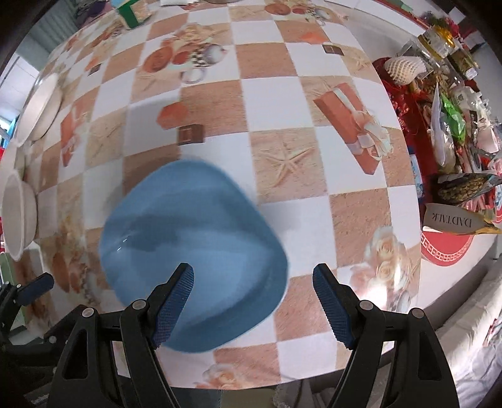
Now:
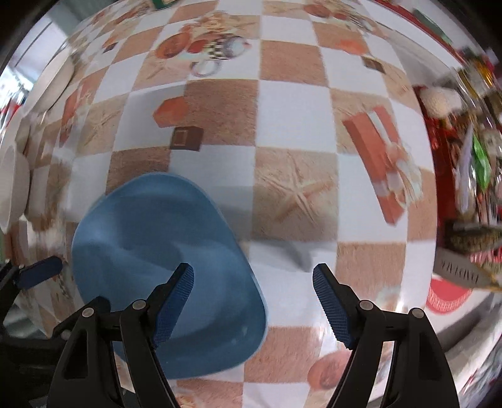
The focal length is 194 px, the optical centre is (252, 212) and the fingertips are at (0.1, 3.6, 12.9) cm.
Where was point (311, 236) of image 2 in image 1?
[305, 193]
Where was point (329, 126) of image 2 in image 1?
[303, 106]
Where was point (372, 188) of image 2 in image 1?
[348, 148]
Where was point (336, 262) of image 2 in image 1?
[330, 211]
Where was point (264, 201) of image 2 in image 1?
[263, 173]
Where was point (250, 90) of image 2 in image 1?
[235, 88]
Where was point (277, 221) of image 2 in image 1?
[276, 186]
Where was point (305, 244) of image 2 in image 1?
[302, 200]
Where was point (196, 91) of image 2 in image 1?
[190, 95]
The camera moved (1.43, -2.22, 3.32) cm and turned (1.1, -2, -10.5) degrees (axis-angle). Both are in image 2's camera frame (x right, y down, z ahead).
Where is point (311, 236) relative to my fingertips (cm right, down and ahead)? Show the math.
Same point in image 1: (305, 193)
Lens distortion: small
With the camera's turn undone = (305, 193) rotated by (-1.1, 2, 10.5) degrees = (315, 207)
Disparity in y = 207 - 236 = -29 px
Pixels from centre = 207 - 212 = -5 px
Depth = (focal length * move down - pixels from centre * move ahead) / disparity = (194 * (-2.22) - (-5) * 3.32) / (-29) = (-430.68 - (-16.6)) / (-29) = -414.08 / (-29) = 14.3 cm
Right of the camera ~ 4.5 cm
Down from the camera ~ 1.8 cm
From the fingertips = (right, down, depth) - fingertips = (4.5, 1.8, 14.3) - (0.1, 3.6, 12.9) = (4.4, -1.8, 1.4) cm
Between the fingers? no
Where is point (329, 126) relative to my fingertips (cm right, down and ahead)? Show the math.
Same point in image 1: (303, 106)
Lens distortion: too large to triangulate
Estimated depth ~ 14.2 cm
Right of the camera ~ 6.5 cm
Down from the camera ~ -7.3 cm
From the fingertips = (right, down, depth) - fingertips = (6.5, -7.3, 14.2) - (0.1, 3.6, 12.9) = (6.4, -10.9, 1.3) cm
Between the fingers? no
